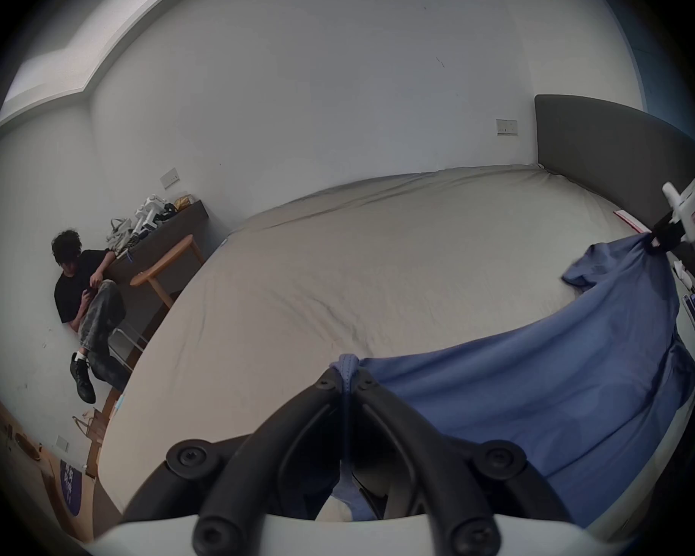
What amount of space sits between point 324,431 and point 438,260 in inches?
18.34

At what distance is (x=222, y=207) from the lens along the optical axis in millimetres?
1216

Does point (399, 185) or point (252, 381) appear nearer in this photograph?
point (252, 381)

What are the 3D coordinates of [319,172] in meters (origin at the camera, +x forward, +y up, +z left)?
(1.109, 0.595, 0.157)

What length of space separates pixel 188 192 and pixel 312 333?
4.675ft

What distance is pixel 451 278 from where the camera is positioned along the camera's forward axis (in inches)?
16.29

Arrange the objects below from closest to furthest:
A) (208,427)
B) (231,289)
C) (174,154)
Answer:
(208,427)
(231,289)
(174,154)

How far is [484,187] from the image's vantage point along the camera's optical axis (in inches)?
29.92

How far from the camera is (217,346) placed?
418 mm

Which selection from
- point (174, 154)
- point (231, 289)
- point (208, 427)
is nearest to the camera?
point (208, 427)

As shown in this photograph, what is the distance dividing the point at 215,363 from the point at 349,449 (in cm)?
42.4

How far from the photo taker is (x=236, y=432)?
0.840ft

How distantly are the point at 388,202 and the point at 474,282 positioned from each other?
1.781 ft

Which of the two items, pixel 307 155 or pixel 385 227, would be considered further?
pixel 307 155

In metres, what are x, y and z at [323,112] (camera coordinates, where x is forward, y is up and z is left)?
(0.904, 0.861, 0.124)

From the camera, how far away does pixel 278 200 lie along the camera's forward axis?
3.964ft

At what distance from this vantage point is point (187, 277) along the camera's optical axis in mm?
1121

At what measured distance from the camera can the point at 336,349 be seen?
0.352 meters

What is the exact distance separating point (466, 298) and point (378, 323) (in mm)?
174

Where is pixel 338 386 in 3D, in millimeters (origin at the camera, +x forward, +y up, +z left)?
(88, -49, 4)

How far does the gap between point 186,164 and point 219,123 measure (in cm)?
36.6

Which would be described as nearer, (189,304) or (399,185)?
(189,304)

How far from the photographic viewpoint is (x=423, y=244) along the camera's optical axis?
53.4cm
